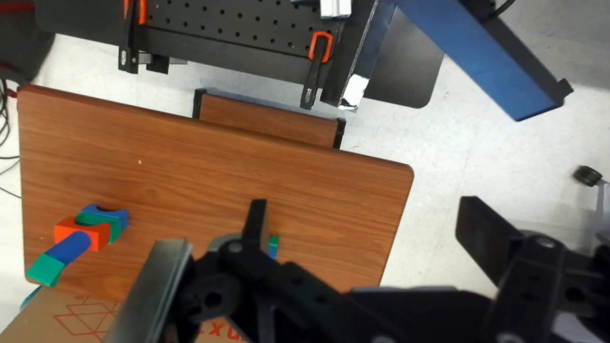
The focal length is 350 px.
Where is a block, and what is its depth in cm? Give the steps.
Location: (45, 269)
Edges: (33, 263), (59, 276)
Size in the image = √((59 - 33)² + (276 - 263)²) = 29 px
Real size ≈ 3.4 cm
Distance = focal length · real size / size in the image = 350 · 3.4 / 29 = 41.0 cm
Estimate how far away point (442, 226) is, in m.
1.327
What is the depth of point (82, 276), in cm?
60.4
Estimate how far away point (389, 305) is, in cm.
9.0
